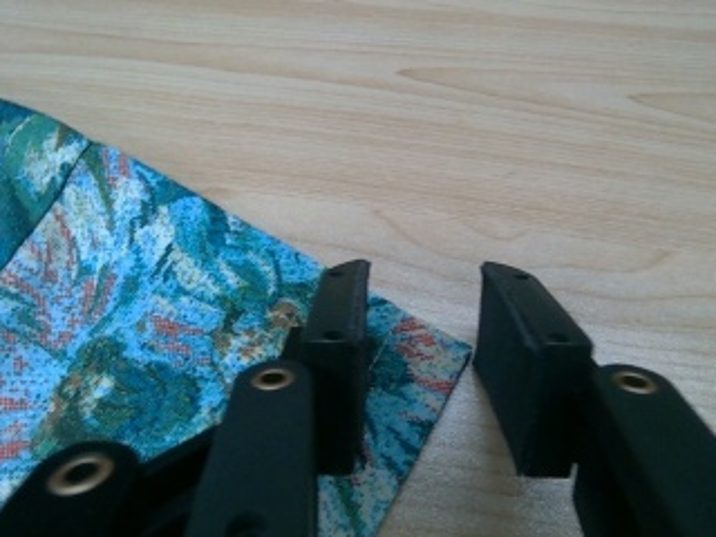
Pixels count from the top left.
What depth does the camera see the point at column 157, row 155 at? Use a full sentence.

The point at column 157, row 155 is at a depth of 155 millimetres.

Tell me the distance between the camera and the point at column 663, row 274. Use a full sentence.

From the lens, the point at column 663, row 274 is about 116 millimetres away.

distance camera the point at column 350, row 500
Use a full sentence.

The depth of the point at column 350, row 500 is 93 millimetres.

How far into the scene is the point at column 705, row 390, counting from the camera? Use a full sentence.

Judging by eye, the point at column 705, row 390 is 100 millimetres from the camera.

